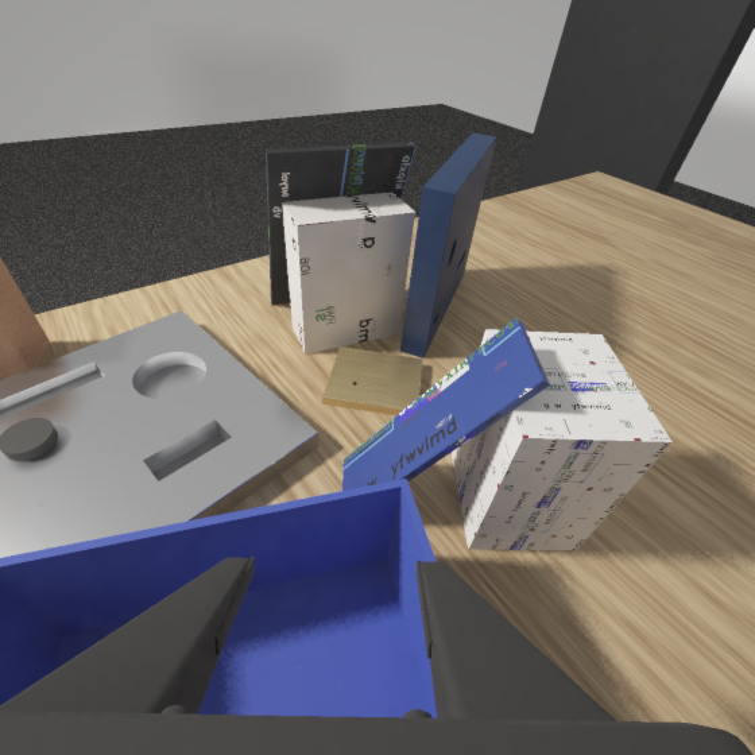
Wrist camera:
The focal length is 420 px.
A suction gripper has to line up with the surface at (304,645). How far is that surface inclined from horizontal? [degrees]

Roughly 0 deg

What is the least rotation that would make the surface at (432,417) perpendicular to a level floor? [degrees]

Roughly 34 deg

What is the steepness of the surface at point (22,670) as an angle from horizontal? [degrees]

Roughly 90 deg

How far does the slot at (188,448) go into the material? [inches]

Roughly 0.6 in

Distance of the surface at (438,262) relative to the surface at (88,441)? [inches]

Roughly 10.8 in

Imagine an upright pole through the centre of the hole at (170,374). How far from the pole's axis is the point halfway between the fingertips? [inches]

Roughly 9.3 in

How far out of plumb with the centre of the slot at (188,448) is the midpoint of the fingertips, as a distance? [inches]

Roughly 6.3 in

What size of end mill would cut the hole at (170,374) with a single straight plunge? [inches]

Roughly 2.1 in

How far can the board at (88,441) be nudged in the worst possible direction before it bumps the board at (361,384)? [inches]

Roughly 1.2 in

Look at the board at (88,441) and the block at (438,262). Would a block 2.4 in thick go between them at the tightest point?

Yes

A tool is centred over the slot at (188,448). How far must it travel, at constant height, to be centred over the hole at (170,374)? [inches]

Roughly 3.1 in

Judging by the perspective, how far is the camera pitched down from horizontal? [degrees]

Roughly 43 deg

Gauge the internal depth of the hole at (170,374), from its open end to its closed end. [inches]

Roughly 0.6 in

